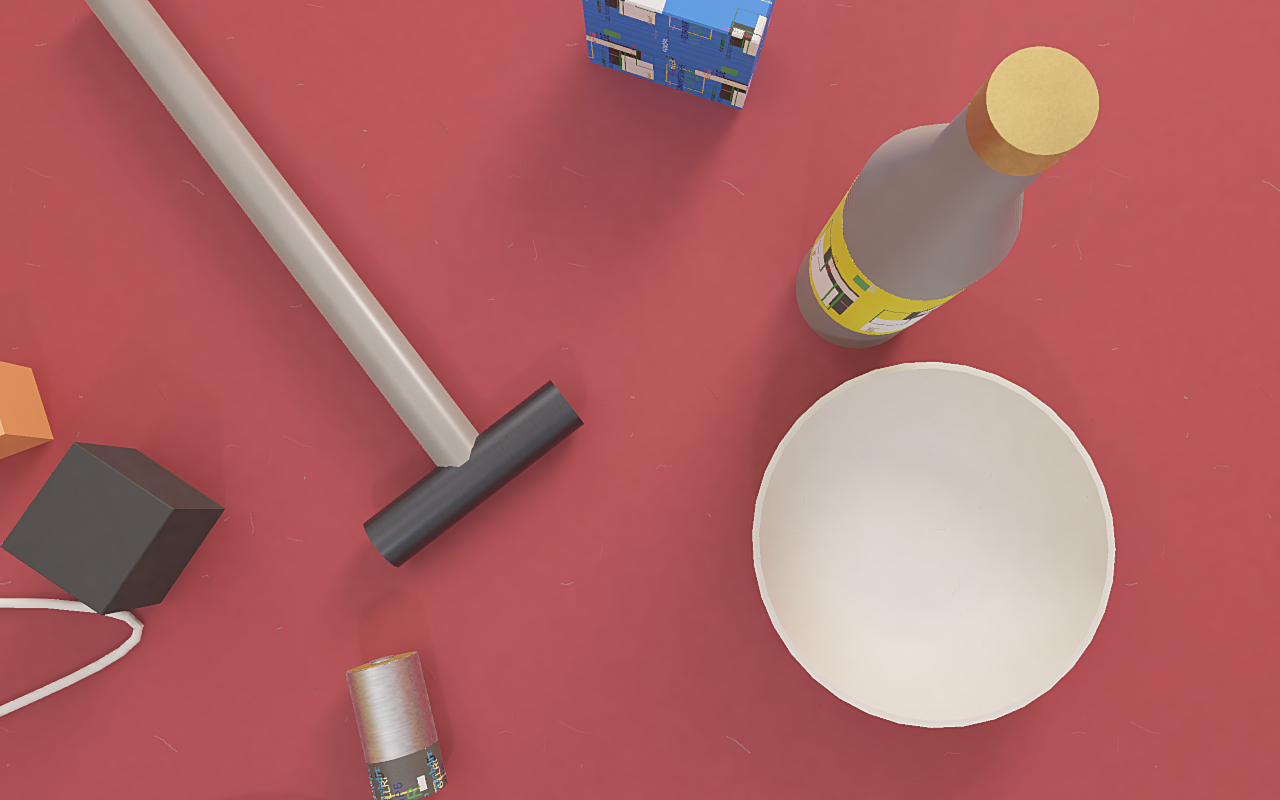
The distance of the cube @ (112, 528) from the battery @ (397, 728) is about 6 inches.
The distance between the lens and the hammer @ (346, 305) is 18 inches.
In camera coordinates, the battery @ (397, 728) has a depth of 17 inches.
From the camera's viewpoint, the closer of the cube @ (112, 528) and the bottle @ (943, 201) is the bottle.
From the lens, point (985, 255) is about 13 inches away.
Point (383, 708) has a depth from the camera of 17 inches.
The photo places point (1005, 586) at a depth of 19 inches.
